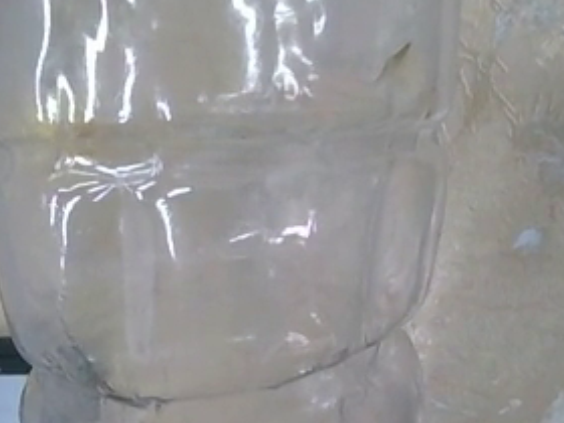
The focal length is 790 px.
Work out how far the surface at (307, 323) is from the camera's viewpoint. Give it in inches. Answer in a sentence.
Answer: The surface at (307, 323) appears at a camera distance of 3.2 in.
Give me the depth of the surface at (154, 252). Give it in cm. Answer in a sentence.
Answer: In camera coordinates, the surface at (154, 252) has a depth of 7.4 cm.
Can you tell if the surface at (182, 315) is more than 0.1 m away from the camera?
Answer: nope
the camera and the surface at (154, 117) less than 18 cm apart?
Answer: yep
